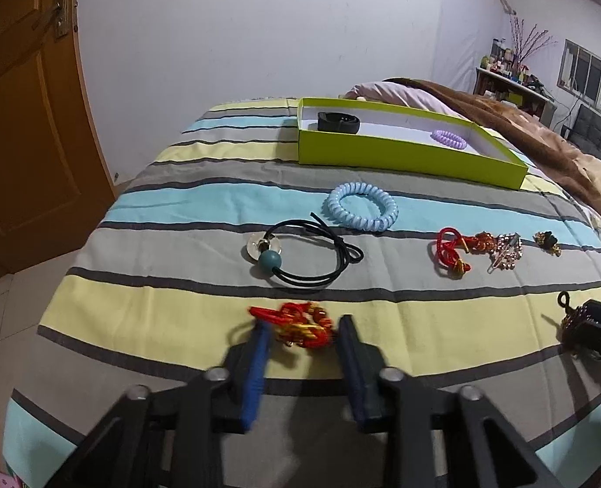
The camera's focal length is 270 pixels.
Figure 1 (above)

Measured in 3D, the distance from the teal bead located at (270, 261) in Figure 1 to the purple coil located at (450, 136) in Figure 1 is thirty-five centimetres.
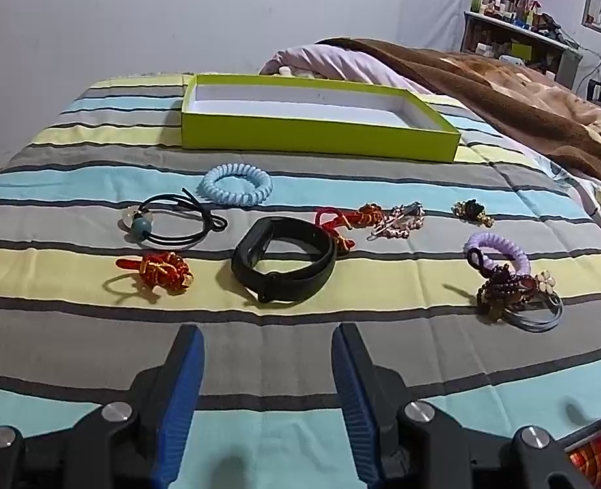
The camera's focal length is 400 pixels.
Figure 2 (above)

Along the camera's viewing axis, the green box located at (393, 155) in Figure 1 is twenty-three centimetres out.
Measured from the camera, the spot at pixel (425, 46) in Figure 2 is two hundred three centimetres away.
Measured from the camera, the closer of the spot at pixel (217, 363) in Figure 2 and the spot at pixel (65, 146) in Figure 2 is the spot at pixel (217, 363) in Figure 2.
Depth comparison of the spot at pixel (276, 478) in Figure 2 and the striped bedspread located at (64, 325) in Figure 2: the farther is the striped bedspread located at (64, 325) in Figure 2.
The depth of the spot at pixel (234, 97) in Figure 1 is one hundred ten centimetres.
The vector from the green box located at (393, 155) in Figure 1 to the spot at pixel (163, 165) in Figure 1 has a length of twenty-three centimetres.
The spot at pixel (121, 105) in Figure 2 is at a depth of forty-two centimetres.
